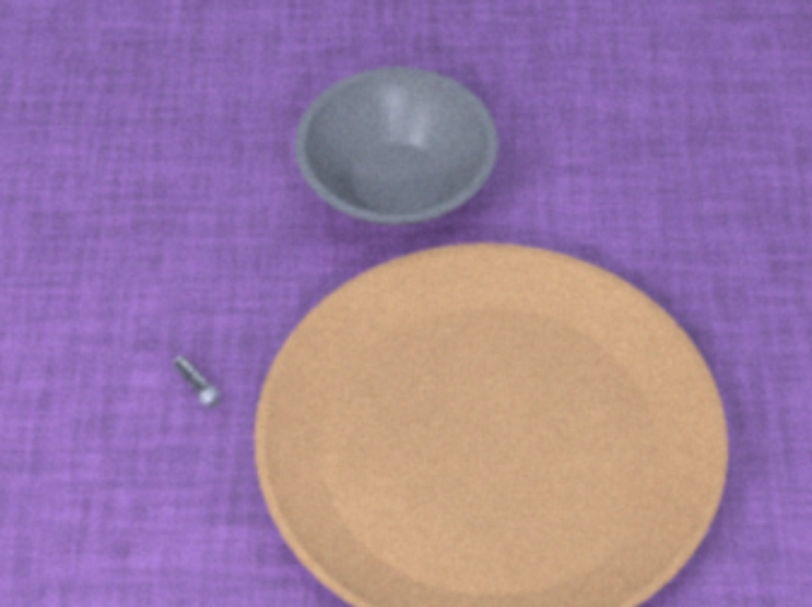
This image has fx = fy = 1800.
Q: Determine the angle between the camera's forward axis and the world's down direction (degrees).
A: 36°
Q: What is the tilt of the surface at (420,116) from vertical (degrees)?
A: 43°
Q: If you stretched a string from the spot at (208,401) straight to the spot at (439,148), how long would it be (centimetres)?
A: 15 cm
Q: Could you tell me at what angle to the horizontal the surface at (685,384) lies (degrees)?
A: 27°
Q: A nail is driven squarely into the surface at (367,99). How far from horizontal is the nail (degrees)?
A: 37°
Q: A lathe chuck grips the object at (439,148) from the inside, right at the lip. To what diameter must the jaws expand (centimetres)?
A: 7 cm
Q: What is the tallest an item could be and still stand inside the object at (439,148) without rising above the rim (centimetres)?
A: 2 cm
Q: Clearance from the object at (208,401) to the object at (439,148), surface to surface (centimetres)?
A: 8 cm
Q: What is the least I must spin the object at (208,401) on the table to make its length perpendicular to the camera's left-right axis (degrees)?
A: 37°
